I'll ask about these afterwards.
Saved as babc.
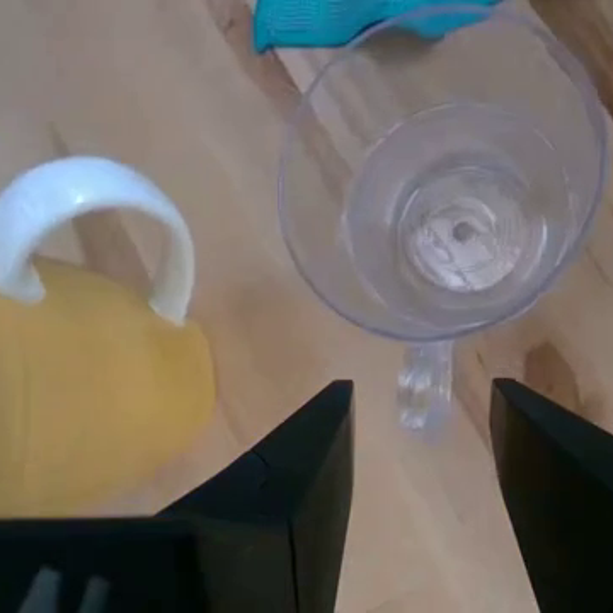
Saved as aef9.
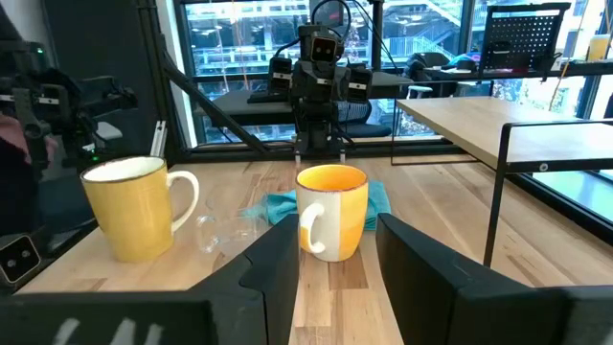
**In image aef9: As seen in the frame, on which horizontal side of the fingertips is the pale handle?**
left

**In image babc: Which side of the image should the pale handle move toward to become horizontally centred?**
left

